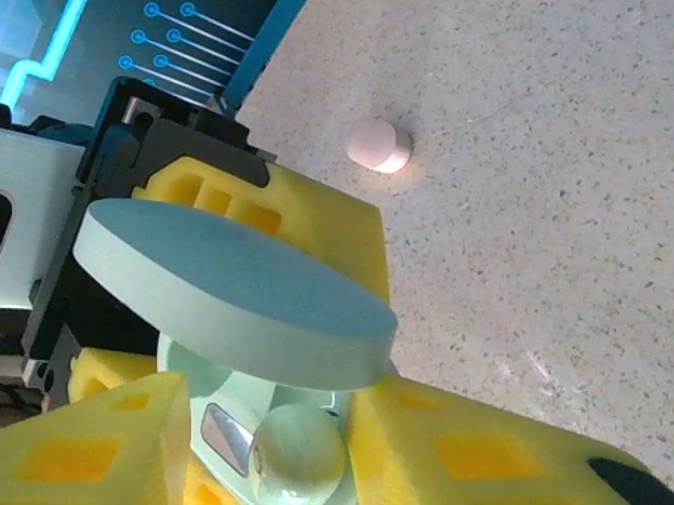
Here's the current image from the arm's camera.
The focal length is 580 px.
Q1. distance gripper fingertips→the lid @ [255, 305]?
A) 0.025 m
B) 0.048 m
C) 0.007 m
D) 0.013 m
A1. A) 0.025 m

